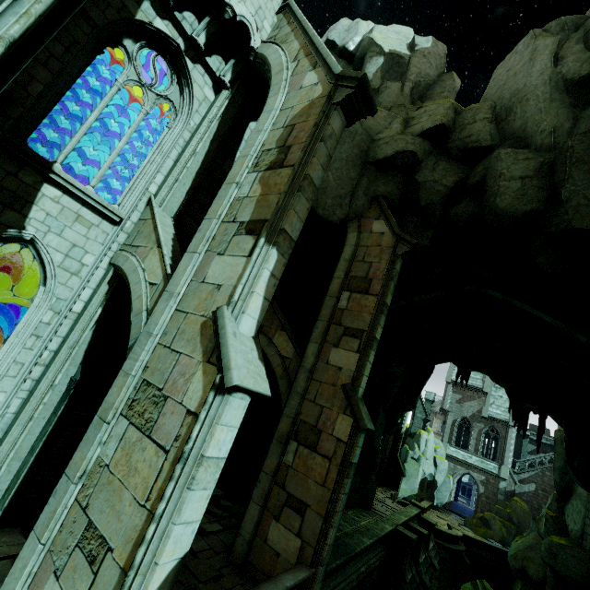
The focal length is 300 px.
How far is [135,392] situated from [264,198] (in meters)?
4.25

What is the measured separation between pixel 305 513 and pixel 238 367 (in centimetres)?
659

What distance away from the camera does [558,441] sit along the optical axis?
22.4 meters

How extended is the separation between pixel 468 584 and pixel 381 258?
35.9 meters

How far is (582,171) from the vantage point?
774 centimetres

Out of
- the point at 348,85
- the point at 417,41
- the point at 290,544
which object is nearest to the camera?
the point at 348,85

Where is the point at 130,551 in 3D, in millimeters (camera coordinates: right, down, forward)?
(-2097, 3272, 3760)

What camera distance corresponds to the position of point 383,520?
1519 cm

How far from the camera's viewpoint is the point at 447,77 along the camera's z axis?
14883 millimetres

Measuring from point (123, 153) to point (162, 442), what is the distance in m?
12.5

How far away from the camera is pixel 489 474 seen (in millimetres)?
37062

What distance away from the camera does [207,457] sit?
4.03 meters

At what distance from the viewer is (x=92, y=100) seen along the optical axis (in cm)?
805

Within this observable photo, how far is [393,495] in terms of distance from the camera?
26.0m

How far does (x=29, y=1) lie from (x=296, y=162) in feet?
12.8

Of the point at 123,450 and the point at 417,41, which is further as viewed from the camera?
the point at 417,41

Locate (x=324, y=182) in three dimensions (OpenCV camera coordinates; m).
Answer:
(1.24, -4.65, 12.26)

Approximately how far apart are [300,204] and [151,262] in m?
3.91

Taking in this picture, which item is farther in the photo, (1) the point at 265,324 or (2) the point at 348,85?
(1) the point at 265,324

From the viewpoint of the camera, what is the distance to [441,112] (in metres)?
12.0

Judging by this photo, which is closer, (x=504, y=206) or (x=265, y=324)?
(x=504, y=206)

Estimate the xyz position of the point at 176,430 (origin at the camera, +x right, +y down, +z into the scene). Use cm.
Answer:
(-172, 197, 427)

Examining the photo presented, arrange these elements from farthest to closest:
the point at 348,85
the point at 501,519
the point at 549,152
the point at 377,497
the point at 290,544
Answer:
the point at 501,519, the point at 377,497, the point at 549,152, the point at 290,544, the point at 348,85
